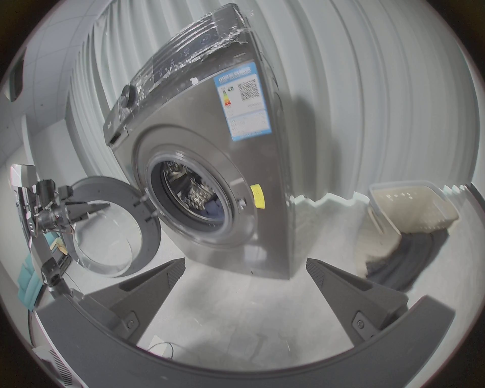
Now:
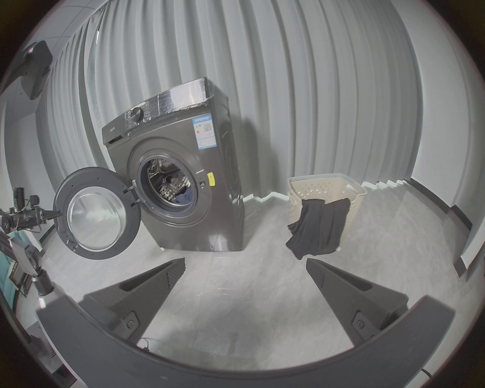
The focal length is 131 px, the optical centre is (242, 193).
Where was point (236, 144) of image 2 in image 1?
[286, 130]
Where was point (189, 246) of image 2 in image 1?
[223, 266]
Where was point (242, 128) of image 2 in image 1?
[293, 110]
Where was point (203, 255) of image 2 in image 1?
[239, 278]
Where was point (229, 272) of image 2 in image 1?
[272, 309]
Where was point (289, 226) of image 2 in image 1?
[367, 263]
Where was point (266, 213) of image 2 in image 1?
[322, 225]
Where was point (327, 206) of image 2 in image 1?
[426, 242]
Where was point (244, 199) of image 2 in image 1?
[294, 202]
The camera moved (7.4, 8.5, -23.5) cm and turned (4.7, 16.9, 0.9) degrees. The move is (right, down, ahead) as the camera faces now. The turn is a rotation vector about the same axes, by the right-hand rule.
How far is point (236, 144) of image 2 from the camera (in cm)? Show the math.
In image 1: (286, 130)
Lens distortion: too large to triangulate
Depth ≈ 96.0 cm
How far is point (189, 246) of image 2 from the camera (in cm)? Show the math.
In image 1: (223, 266)
Lens distortion: too large to triangulate
Depth ≈ 74.9 cm
